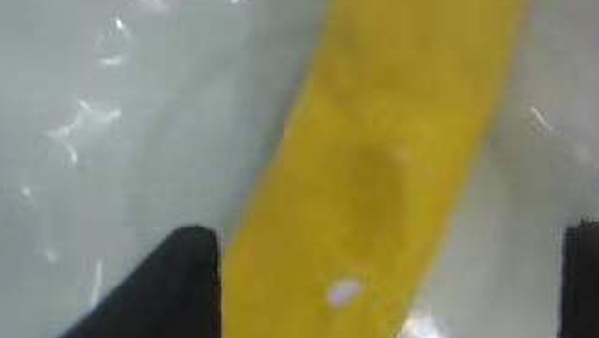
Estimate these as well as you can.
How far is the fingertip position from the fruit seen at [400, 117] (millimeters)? 58
